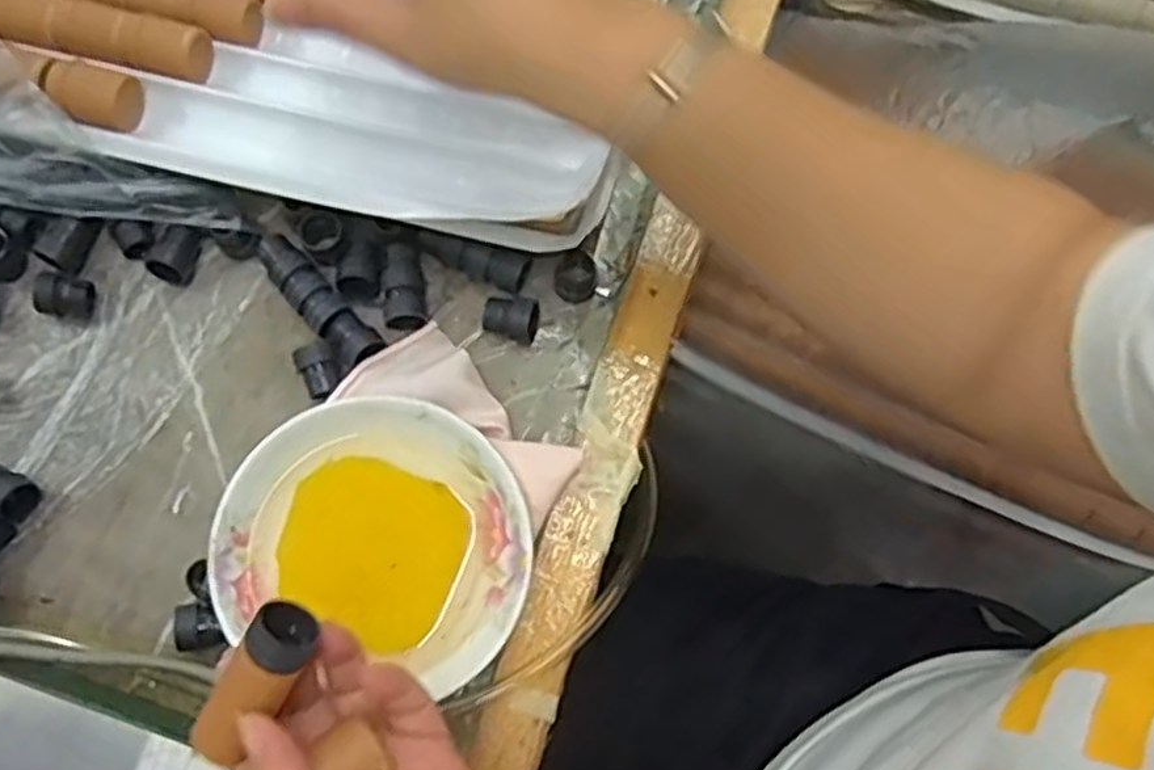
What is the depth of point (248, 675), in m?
0.275
